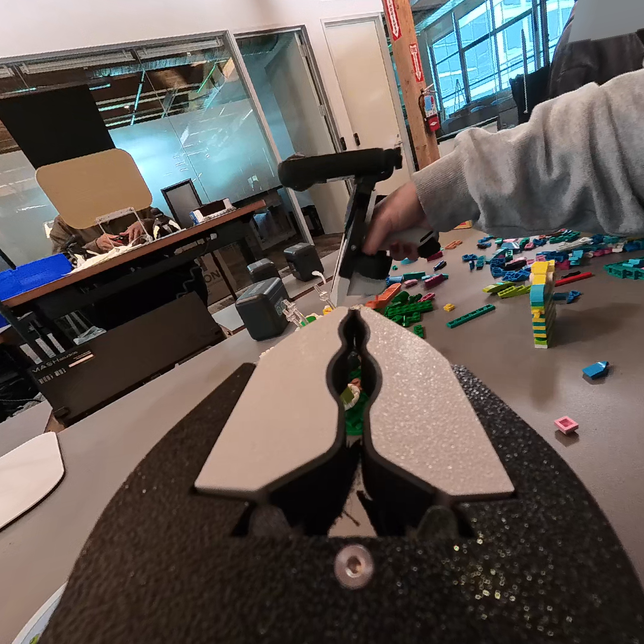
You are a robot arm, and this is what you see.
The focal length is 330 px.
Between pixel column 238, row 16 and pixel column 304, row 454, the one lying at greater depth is pixel column 238, row 16.
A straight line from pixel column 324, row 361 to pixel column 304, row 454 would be 0.03 m long.
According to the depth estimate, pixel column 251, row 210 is 1.77 m from the camera.
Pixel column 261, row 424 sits 0.08 m from the camera.
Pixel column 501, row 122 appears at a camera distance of 4.02 m.
